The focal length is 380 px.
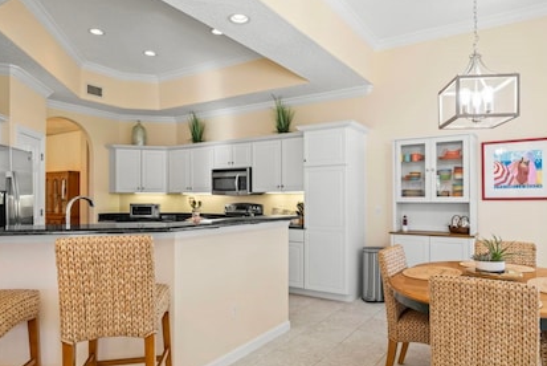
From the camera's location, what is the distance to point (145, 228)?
89.1 inches

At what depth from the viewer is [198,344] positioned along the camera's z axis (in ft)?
8.83

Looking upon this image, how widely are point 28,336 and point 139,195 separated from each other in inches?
191

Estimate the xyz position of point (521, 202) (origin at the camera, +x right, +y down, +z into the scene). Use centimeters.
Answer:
(282, 22, 414)

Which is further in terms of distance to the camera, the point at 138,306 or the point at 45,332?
the point at 45,332

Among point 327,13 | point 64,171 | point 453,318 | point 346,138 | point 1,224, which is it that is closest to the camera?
point 453,318

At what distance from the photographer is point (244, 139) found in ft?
19.3

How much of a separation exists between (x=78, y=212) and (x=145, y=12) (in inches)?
199

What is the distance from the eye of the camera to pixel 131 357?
2.40 metres

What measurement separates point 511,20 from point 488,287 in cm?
391

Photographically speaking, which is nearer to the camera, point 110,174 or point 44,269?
point 44,269

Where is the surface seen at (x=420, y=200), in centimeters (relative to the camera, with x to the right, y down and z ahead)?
(184, 23, 460)

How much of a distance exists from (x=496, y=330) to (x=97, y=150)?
20.8 ft

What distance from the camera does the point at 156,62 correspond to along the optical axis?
228 inches

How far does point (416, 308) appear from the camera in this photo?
6.76ft

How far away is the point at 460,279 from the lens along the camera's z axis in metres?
1.66

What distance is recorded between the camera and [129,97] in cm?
627

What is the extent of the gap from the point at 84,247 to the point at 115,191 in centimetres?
503

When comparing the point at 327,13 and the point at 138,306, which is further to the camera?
the point at 327,13

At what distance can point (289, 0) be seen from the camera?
3368mm

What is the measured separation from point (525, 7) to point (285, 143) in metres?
3.27

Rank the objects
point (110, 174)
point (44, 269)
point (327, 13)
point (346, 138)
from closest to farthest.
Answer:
point (44, 269)
point (327, 13)
point (346, 138)
point (110, 174)

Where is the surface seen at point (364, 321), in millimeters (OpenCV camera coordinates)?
(980, 1476, 3927)
